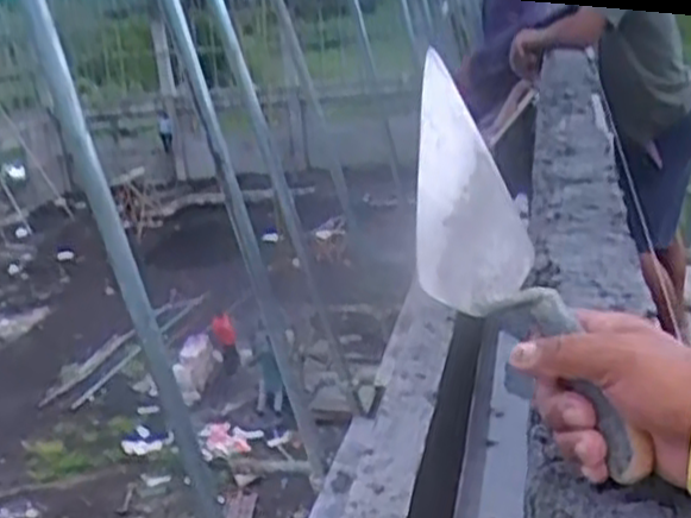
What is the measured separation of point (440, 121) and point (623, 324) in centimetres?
17.3

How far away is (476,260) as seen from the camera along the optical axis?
1.898ft

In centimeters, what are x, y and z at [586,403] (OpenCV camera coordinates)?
(13.5, 8.1, 50.9)

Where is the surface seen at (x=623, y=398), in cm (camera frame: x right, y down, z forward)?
(14.6, 7.3, 47.7)

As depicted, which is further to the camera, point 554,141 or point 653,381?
point 554,141

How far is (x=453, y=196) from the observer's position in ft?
1.914

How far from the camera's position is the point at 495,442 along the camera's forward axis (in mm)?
1901

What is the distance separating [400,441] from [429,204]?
0.893 meters

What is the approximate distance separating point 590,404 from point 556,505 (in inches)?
2.55

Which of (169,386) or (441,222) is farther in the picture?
(169,386)

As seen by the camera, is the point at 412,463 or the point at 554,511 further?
the point at 412,463

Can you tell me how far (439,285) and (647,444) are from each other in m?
0.161

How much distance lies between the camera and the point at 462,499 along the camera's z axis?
64.81 inches

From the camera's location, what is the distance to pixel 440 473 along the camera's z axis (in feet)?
5.448

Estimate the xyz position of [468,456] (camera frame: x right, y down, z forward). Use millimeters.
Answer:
(238, 384, 1768)

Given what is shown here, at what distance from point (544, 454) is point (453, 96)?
24.0 centimetres

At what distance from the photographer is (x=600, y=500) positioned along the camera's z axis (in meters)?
0.516

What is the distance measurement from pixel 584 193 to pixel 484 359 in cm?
105.4

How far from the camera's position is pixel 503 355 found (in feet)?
6.730

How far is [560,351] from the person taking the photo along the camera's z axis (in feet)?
1.654

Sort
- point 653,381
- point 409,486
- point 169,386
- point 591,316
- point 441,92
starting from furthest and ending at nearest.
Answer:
1. point 169,386
2. point 409,486
3. point 441,92
4. point 591,316
5. point 653,381

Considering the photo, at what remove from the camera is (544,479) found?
54.9 cm

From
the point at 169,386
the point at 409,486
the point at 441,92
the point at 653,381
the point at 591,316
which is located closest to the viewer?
the point at 653,381
